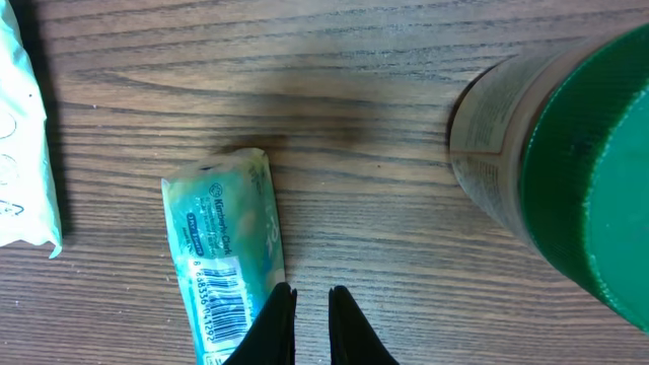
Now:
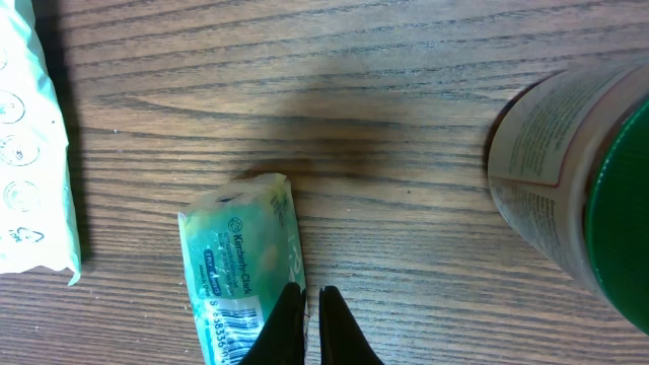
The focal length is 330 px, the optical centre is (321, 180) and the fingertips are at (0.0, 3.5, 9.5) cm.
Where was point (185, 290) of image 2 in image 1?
[167, 262]
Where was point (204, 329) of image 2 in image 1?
[187, 287]
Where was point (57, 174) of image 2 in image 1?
[35, 148]
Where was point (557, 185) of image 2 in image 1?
[500, 152]
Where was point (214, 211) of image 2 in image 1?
[196, 178]
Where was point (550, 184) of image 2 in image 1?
[495, 152]
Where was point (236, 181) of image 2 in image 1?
[216, 155]
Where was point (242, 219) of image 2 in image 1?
[223, 185]
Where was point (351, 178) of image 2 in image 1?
[325, 153]
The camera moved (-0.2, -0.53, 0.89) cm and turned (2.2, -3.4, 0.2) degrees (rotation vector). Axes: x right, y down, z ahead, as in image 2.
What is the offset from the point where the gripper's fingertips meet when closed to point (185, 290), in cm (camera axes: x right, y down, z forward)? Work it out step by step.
Same point in image 1: (167, 262)
Lens distortion: small
Corrected for the turn = (167, 262) rotated by (-2.2, 3.4, -0.2) degrees = (189, 274)
Shift in y = 274 - 290 = -16 px
Pixels from centre = 274 - 180 = 94 px
Depth = (focal length * move down - pixels from centre * move ahead) / shift = (330 * (-0.53) - 94 * 0.89) / (-16) = (-174.9 - 83.66) / (-16) = -258.56 / (-16) = 16.2 cm
Right of the camera = (x - centre x) * depth / focal length = (185 - 321) * 16.2 / 330 = -6.7 cm
Down from the camera = (y - centre y) * depth / focal length = (290 - 180) * 16.2 / 330 = 5.4 cm
Offset = (right, down, depth) - fingertips = (-6.7, 5.4, 16.2) - (0.0, 3.5, 9.5) = (-6.7, 1.9, 6.7) cm
Between the fingers? no
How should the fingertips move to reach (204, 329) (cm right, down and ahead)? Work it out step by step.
Same point in image 1: (187, 287)
Lens distortion: small
Corrected for the turn = (187, 287) rotated by (-2.2, 3.4, -0.2) degrees = (208, 299)
Shift in y = 299 - 329 = -30 px
Pixels from centre = 299 - 180 = 119 px
Depth = (focal length * move down - pixels from centre * move ahead) / shift = (330 * (-0.53) - 119 * 0.89) / (-30) = (-174.9 - 105.91) / (-30) = -280.81 / (-30) = 9.4 cm
Right of the camera = (x - centre x) * depth / focal length = (204 - 321) * 9.4 / 330 = -3.3 cm
Down from the camera = (y - centre y) * depth / focal length = (329 - 180) * 9.4 / 330 = 4.2 cm
Offset = (right, down, depth) - fingertips = (-3.3, 4.2, 9.4) - (0.0, 3.5, 9.5) = (-3.3, 0.7, -0.1) cm
Between the fingers? maybe
